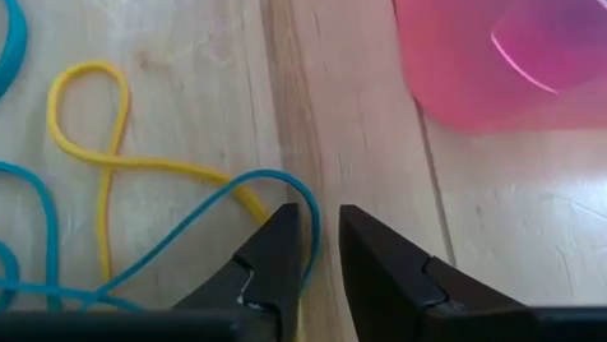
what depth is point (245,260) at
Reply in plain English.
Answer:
The range from the camera to point (245,260) is 2.9 in.
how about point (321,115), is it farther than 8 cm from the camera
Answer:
yes
